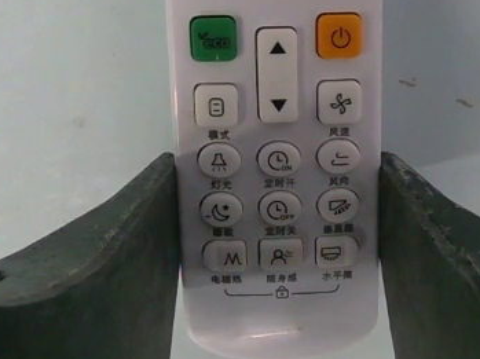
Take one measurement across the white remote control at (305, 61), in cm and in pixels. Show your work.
True span ≈ 4.3 cm
Edge pixels: (171, 61), (380, 61)
Span in the image = 380 − 171 = 209 px
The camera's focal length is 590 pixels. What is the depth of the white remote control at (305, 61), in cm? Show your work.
Depth = focal length × true span / span in the image = 590 × 4.3 / 209 = 12.1 cm
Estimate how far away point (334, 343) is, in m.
0.135
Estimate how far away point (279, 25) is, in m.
0.121
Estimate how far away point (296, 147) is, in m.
0.126
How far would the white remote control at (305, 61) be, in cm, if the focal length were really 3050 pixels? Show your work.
Depth = focal length × true span / span in the image = 3050 × 4.3 / 209 = 62.8 cm
